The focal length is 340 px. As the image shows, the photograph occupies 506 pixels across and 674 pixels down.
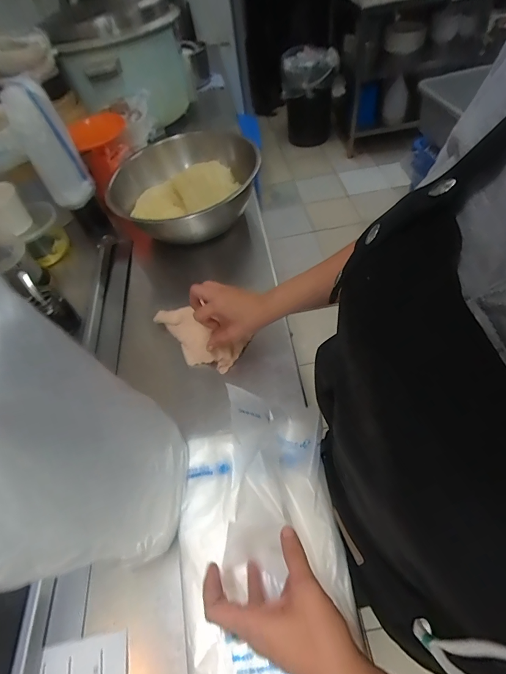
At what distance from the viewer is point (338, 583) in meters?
0.356

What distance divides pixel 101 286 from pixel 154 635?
0.587 m

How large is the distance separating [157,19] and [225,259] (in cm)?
68.1

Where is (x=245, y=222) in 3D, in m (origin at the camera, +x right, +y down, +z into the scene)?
(-0.018, -0.268, 0.805)

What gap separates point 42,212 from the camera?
2.693ft

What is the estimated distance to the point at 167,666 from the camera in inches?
14.00

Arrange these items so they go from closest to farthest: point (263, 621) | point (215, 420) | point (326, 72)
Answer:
1. point (263, 621)
2. point (215, 420)
3. point (326, 72)

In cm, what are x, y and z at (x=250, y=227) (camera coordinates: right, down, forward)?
(-0.7, -26.3, 82.4)

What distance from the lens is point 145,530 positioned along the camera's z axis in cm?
34.6

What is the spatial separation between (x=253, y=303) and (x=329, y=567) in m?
0.332

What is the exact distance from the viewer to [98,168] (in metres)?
0.844

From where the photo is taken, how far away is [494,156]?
176 millimetres

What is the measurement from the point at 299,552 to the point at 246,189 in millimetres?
600

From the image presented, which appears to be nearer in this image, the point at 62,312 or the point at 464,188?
the point at 464,188

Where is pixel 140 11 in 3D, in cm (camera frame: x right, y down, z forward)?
(-28.2, -82.0, 86.5)

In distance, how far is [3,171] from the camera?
0.731 metres

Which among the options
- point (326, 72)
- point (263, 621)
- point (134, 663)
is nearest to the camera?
point (263, 621)

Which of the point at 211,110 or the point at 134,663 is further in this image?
the point at 211,110

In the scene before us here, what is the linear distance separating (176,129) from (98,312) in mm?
699

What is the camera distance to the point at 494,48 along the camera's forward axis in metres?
1.372

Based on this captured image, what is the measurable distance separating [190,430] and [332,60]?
7.758 ft

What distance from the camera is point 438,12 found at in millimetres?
1923
